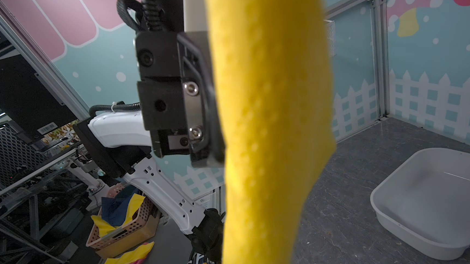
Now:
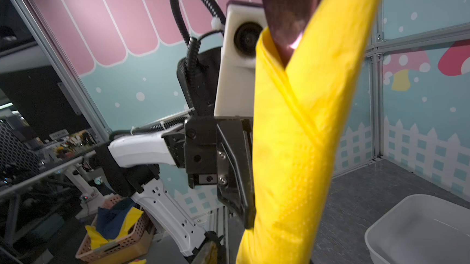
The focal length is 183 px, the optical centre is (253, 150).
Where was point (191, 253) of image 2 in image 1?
[190, 232]
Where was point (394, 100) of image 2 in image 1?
[400, 49]
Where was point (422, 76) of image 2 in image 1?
[432, 13]
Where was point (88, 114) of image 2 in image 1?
[71, 104]
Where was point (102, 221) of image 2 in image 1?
[107, 209]
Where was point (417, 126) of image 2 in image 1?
[427, 74]
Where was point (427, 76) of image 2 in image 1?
[438, 13]
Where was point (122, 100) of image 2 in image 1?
[102, 84]
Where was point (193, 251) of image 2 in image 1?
[193, 230]
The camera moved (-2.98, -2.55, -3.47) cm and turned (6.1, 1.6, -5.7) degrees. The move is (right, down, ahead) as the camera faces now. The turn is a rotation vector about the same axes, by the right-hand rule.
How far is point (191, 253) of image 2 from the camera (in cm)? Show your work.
Same point in image 1: (190, 232)
Lens distortion: small, but non-square pixels can throw off triangulation
Depth ≈ 44.5 cm
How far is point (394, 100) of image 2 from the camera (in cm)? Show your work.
Same point in image 1: (400, 49)
Lens distortion: small, but non-square pixels can throw off triangulation
Depth ≈ 69.5 cm
